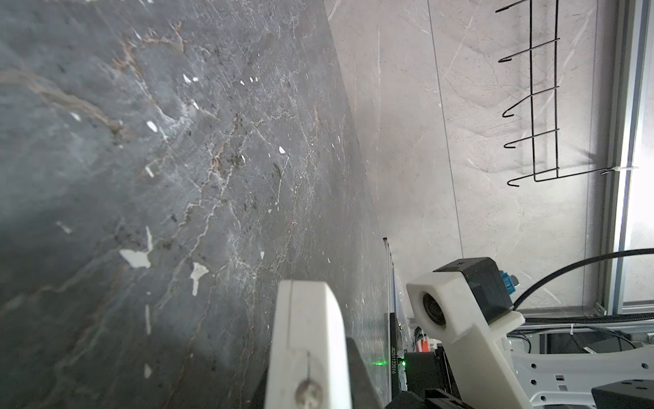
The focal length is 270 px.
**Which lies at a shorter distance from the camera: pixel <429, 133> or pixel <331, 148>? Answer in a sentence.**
In the comparison between pixel <429, 133> and pixel <331, 148>, the closer to the camera is pixel <331, 148>.

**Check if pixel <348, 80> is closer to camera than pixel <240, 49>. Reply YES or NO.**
NO

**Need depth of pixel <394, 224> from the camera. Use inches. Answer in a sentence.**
Pixel <394, 224> sits 27.9 inches from the camera.

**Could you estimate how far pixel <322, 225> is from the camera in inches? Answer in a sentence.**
Pixel <322, 225> sits 9.7 inches from the camera.

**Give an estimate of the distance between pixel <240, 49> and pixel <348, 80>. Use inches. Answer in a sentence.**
Going straight from pixel <240, 49> to pixel <348, 80> covers 18.2 inches.

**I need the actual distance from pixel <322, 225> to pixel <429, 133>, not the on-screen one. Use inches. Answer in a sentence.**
The segment joining pixel <322, 225> and pixel <429, 133> has a length of 18.0 inches.

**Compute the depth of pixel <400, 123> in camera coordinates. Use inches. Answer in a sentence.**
The distance from the camera to pixel <400, 123> is 23.9 inches.

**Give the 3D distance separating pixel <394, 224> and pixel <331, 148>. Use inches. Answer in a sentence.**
Pixel <331, 148> lies at a distance from pixel <394, 224> of about 16.6 inches.

